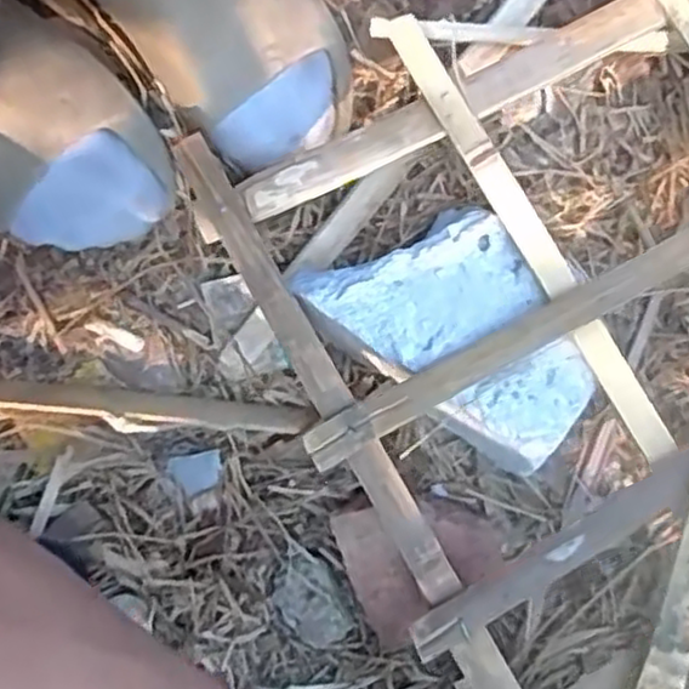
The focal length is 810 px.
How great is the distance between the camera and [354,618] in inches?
18.53

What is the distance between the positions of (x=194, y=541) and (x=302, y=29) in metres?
0.304

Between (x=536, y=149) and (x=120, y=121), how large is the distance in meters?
0.246

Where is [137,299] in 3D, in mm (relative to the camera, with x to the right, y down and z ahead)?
(-122, -28, 518)

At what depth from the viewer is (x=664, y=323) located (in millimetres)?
468

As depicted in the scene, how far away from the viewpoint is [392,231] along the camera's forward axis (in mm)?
500

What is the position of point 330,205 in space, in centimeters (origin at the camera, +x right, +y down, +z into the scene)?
(-0.6, -8.7, 51.0)

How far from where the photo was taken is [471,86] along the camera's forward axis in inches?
17.57

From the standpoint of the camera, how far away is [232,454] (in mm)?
483

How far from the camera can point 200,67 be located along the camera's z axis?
465mm

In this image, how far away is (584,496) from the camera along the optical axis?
453mm

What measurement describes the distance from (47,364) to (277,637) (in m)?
0.213

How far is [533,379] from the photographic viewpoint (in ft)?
1.348

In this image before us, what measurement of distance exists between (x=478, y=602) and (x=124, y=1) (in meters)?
0.370

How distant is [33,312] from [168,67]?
173 mm

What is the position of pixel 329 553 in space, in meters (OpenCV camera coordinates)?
(-0.006, 0.120, 0.474)

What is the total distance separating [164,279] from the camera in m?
0.518
